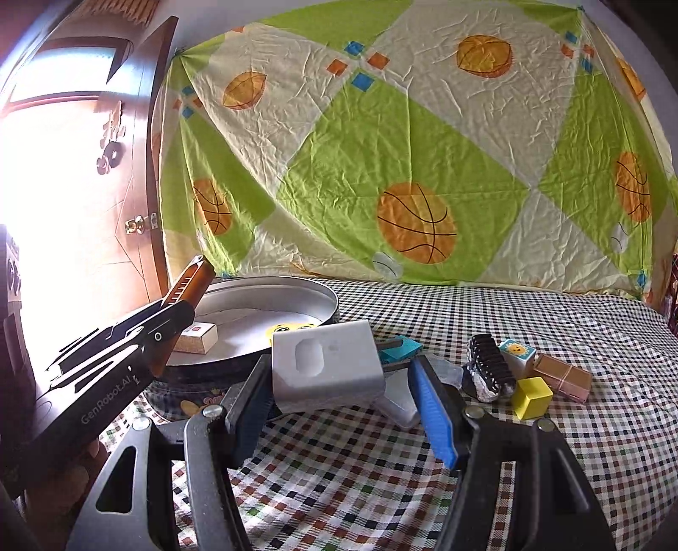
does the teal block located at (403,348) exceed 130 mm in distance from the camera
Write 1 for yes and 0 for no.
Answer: 1
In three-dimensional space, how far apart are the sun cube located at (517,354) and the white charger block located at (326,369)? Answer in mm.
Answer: Straight-line distance, the sun cube located at (517,354) to the white charger block located at (326,369): 209 mm.
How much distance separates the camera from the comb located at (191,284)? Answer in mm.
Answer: The camera's distance to the comb located at (191,284) comes out to 166 mm.
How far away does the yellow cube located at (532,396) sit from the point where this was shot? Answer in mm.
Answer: The distance between the lens and the yellow cube located at (532,396) is 159 mm.
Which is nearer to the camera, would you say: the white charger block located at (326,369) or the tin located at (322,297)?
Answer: Of the white charger block located at (326,369) and the tin located at (322,297), the one in front from the camera's view is the white charger block.
